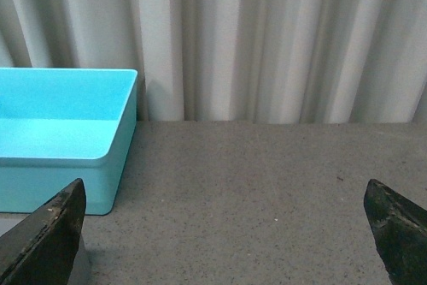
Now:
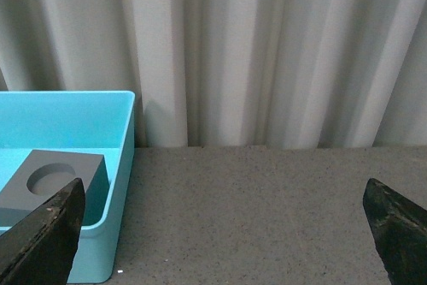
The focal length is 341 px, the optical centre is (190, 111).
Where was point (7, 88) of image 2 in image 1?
[30, 66]
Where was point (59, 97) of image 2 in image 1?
[74, 74]
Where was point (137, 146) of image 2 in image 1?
[139, 119]
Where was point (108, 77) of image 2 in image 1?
[117, 58]
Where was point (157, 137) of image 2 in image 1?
[157, 112]
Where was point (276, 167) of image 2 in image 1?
[259, 137]
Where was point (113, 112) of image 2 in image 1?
[120, 87]
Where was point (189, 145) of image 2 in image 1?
[185, 119]
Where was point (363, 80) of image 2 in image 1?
[335, 62]
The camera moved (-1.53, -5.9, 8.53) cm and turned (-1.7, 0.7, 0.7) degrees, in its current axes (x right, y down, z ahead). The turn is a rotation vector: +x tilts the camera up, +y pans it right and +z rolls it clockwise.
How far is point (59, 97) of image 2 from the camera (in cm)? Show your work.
In image 1: (74, 74)
Lens distortion: small
Corrected for the turn = (74, 74) rotated by (1.7, -0.7, -0.7) degrees = (68, 65)
Parallax in y = 65 - 97 = -32 px
Pixels from centre = 65 - 111 = -46 px
Depth = (focal length × move down - pixels from centre × move ahead) / parallax = (341 × (-5.9) - (-46) × 8.53) / (-32) = (-2011.9 - (-392.38)) / (-32) = -1619.52 / (-32) = 50.6 cm
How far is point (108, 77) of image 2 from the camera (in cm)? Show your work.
In image 1: (117, 58)
Lens distortion: small
Corrected for the turn = (117, 58) rotated by (1.7, -0.7, -0.7) degrees = (112, 48)
Parallax in y = 48 - 77 = -29 px
Pixels from centre = 48 - 111 = -63 px
Depth = (focal length × move down - pixels from centre × move ahead) / parallax = (341 × (-5.9) - (-63) × 8.53) / (-29) = (-2011.9 - (-537.39)) / (-29) = -1474.51 / (-29) = 50.8 cm
